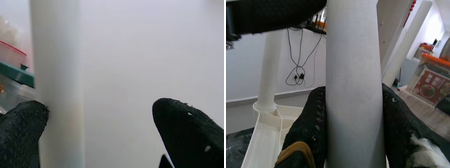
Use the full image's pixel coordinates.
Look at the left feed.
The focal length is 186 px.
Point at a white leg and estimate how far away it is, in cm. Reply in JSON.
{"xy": [57, 94], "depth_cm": 10.4}
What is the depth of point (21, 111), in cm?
8.0
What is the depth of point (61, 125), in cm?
10.4
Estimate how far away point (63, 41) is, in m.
0.098
